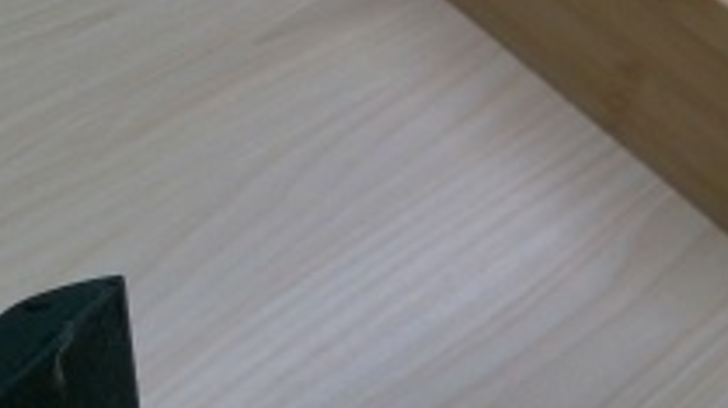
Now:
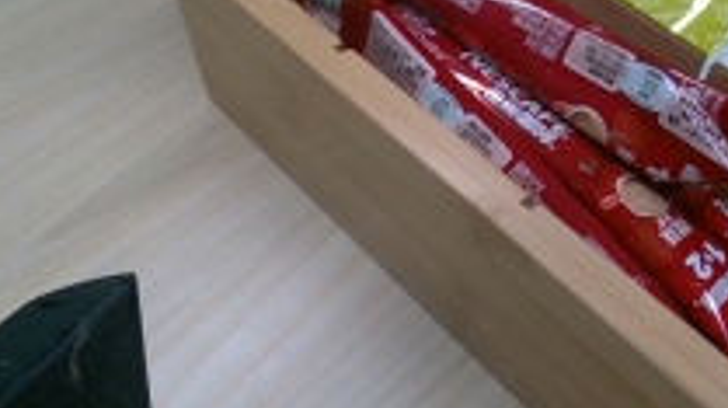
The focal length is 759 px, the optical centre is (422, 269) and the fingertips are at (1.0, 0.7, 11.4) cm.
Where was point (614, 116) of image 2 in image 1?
out of view
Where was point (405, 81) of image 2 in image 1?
out of view
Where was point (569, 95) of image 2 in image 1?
out of view
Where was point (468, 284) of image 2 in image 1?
[637, 55]
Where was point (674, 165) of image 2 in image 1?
out of view
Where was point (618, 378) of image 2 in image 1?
out of view
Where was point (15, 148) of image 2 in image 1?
out of view
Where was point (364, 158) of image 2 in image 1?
out of view
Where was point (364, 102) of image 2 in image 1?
out of view
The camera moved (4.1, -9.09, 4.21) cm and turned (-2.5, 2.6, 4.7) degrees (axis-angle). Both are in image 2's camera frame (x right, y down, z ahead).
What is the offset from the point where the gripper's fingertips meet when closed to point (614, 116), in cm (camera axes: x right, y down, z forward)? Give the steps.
In image 1: out of view, so can't triangulate
Estimated depth ~ 19.4 cm
Right of the camera = (x - centre x) * depth / focal length = (614 - 422) * 19.4 / 759 = 4.9 cm
Down from the camera = (y - centre y) * depth / focal length = (116 - 269) * 19.4 / 759 = -3.9 cm
From the fingertips = (right, down, depth) - fingertips = (4.9, -3.9, 19.4) - (1.0, 0.7, 11.4) = (3.9, -4.6, 8.0) cm
Between the fingers? no
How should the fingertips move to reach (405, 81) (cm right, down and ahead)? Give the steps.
In image 1: out of view, so can't triangulate
Estimated depth ~ 20.3 cm
Right of the camera = (x - centre x) * depth / focal length = (405 - 422) * 20.3 / 759 = -0.5 cm
Down from the camera = (y - centre y) * depth / focal length = (81 - 269) * 20.3 / 759 = -5.0 cm
From the fingertips = (right, down, depth) - fingertips = (-0.5, -5.0, 20.3) - (1.0, 0.7, 11.4) = (-1.5, -5.7, 8.9) cm
Between the fingers? no
